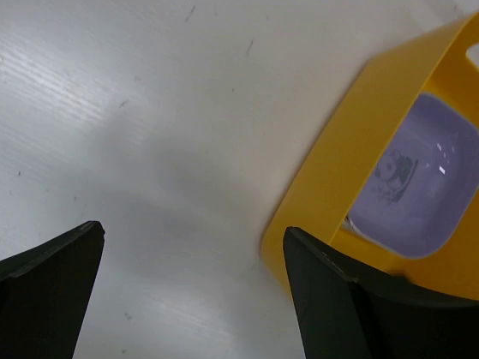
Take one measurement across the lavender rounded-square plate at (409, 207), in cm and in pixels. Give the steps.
Physical span ≈ 14.3 cm
Edges: (385, 247), (463, 118)
Span in the image = sqrt((463 - 385)^2 + (247 - 118)^2) = 151 px
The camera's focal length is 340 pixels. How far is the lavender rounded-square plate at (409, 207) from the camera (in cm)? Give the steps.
Distance from the camera = focal length * physical span / span in the image = 340 * 14.3 / 151 = 32.2 cm
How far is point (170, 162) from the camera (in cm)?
32.5
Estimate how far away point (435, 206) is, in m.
0.35
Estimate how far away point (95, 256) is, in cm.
14.5
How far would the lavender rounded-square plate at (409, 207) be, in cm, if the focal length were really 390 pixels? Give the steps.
Distance from the camera = focal length * physical span / span in the image = 390 * 14.3 / 151 = 36.9 cm
